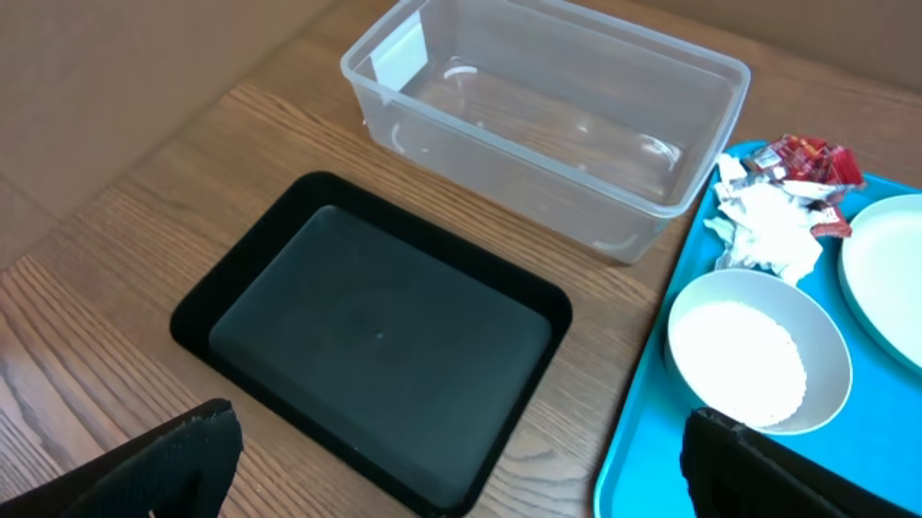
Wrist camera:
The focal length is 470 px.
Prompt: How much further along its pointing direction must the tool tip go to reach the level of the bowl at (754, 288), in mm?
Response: 243 millimeters

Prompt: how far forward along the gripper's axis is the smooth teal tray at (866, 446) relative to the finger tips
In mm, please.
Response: 169 millimeters

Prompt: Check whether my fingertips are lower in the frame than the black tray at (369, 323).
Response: yes

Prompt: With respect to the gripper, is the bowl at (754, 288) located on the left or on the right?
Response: right

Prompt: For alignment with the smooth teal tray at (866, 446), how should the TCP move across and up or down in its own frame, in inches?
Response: right: 11.4 inches / down: 7.6 inches

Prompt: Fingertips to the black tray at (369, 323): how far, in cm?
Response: 31.0 centimeters

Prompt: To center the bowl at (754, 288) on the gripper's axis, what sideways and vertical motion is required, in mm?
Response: right: 225 millimeters / down: 106 millimeters

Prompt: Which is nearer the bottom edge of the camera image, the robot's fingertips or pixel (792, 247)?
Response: the robot's fingertips

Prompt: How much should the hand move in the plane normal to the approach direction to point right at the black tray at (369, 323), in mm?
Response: left: 79 millimeters / down: 149 millimeters

